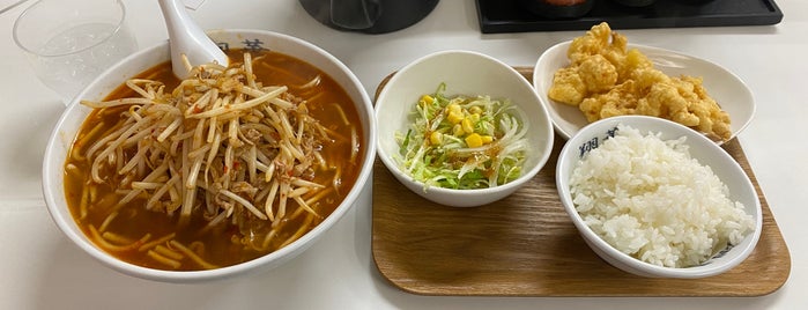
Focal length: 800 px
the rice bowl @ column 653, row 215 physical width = 13.8 cm
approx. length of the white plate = 17.5 cm
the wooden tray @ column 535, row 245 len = 28.0 cm
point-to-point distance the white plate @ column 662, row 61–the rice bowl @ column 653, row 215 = 18.6 cm
